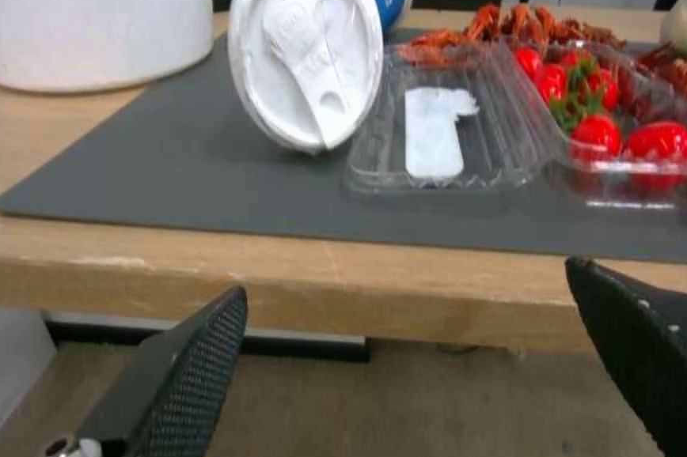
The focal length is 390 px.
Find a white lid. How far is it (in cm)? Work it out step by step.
Pixel: (305, 20)
Endpoints: (229, 57), (382, 57)
Apparent span = 382 - 229 = 153 px
True span ~ 8.3 cm
Depth = focal length * true span / apparent span = 390 * 8.3 / 153 = 21.2 cm
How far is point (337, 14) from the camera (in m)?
0.206
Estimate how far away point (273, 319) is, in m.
0.172
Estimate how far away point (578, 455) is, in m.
0.941
